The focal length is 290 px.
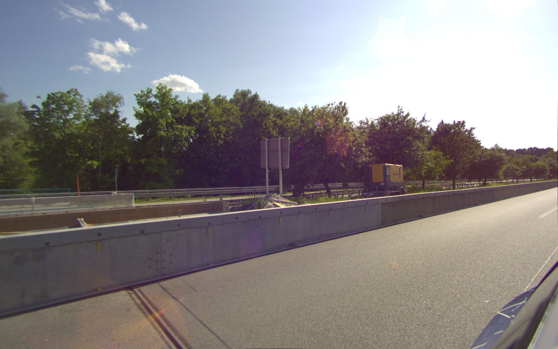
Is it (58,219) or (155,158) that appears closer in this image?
(58,219)

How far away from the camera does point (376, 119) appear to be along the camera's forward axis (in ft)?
74.8

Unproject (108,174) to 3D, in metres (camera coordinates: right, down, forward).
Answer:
(-16.46, 0.31, 28.44)

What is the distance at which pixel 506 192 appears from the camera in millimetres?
17025

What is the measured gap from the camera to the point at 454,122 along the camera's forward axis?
1337 inches

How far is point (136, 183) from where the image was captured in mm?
30631

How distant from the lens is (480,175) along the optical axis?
38.6 metres

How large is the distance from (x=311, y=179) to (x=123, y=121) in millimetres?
23194

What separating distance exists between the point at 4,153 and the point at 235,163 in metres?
50.3

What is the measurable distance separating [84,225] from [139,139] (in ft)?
86.0

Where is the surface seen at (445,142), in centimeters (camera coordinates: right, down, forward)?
(2021, -322, 3437)

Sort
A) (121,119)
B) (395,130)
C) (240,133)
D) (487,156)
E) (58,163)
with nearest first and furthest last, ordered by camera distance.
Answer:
(395,130) < (58,163) < (121,119) < (240,133) < (487,156)

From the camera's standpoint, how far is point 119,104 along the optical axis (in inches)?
1099

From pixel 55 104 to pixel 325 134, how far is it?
25.8 meters

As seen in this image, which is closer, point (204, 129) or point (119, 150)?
point (119, 150)

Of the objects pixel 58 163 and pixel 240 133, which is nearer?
pixel 58 163

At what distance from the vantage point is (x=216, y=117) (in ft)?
109

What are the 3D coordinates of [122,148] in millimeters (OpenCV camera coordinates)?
(-14914, -2134, 28200)

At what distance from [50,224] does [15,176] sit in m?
57.1

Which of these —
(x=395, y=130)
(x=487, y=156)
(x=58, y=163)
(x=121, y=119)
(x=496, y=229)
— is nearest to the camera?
(x=496, y=229)

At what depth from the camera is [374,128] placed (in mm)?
23434

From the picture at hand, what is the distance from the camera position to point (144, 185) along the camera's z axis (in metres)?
28.5

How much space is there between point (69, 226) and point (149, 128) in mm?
20895
